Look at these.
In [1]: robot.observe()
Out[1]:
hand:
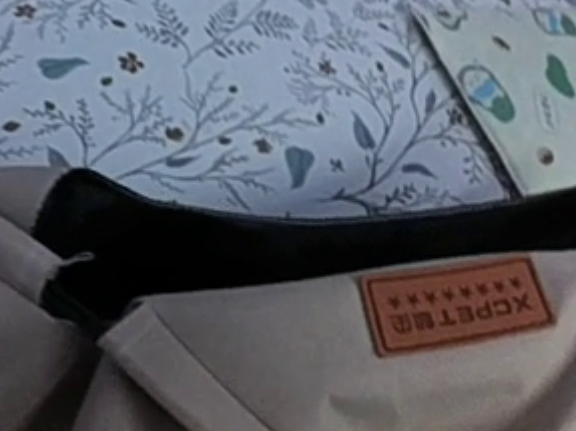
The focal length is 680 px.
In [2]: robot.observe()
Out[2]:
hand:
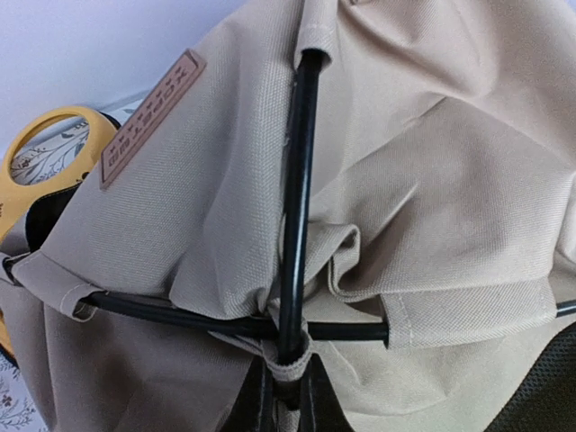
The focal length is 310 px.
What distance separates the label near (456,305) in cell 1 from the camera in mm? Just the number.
226
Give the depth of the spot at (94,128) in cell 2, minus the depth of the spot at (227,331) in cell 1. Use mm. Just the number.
119
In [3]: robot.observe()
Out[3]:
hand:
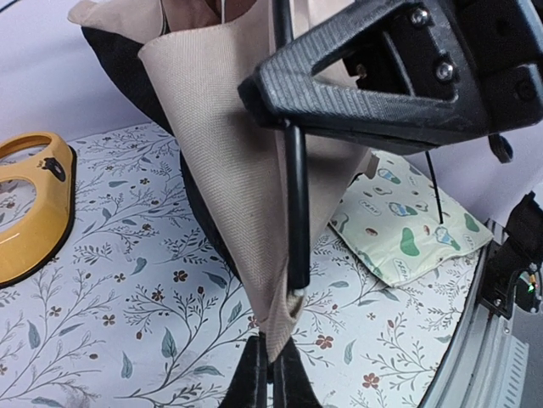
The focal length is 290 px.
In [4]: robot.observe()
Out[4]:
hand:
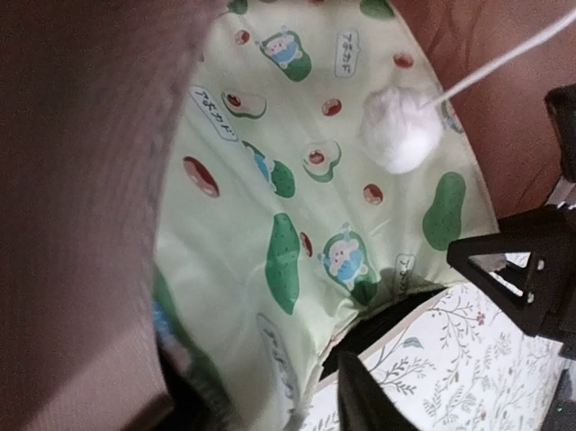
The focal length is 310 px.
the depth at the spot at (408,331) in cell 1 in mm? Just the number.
219
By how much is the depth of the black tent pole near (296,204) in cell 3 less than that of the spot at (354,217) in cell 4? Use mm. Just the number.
148
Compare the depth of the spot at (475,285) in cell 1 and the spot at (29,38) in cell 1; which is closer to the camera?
spot at (475,285) in cell 1
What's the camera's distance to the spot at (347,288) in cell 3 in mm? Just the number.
327
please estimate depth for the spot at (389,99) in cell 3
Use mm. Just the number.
74
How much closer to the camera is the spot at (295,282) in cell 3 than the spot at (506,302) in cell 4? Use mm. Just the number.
68
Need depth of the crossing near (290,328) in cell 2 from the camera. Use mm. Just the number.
77
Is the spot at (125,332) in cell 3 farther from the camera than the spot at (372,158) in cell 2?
yep
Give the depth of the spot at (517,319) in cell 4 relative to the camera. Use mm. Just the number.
135
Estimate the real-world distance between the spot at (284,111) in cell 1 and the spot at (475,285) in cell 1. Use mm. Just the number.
243
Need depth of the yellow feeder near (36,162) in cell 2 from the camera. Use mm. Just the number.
340
